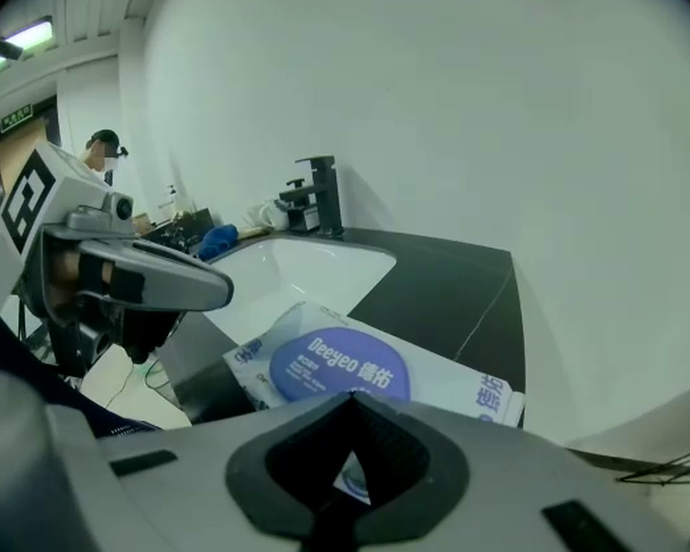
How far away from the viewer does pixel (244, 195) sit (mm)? 703 millimetres from the camera.
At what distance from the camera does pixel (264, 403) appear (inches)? 4 inches, roughly.
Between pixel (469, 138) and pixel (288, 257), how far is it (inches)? roughly 19 inches
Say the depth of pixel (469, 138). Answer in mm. About 283 millimetres.
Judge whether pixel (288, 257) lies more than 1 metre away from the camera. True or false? false
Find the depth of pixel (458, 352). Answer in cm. Estimated at 15 centimetres.
